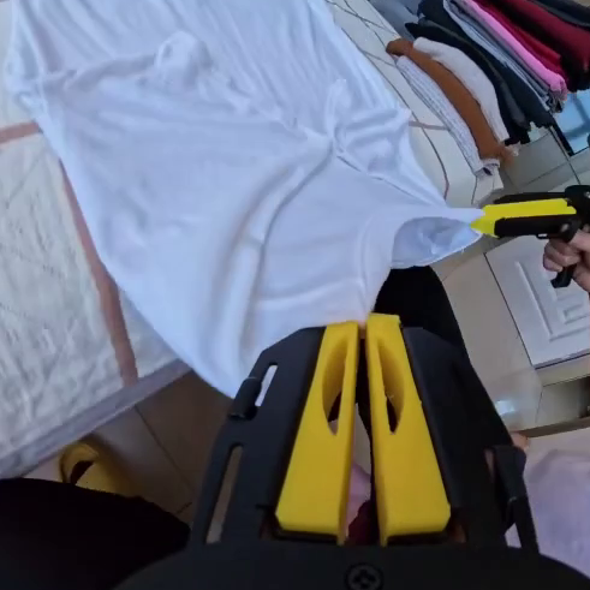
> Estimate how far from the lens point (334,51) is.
463 mm
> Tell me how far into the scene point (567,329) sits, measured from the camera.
1761 mm
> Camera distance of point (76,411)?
194 mm
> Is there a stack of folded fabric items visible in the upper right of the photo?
Yes, there is.
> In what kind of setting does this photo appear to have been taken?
Indoors, beside a bed
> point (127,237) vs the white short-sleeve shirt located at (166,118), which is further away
The white short-sleeve shirt located at (166,118)
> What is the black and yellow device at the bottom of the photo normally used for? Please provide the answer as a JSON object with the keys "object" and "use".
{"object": "gripper", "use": "grasping and holding items"}
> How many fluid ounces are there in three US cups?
24 fluid ounces
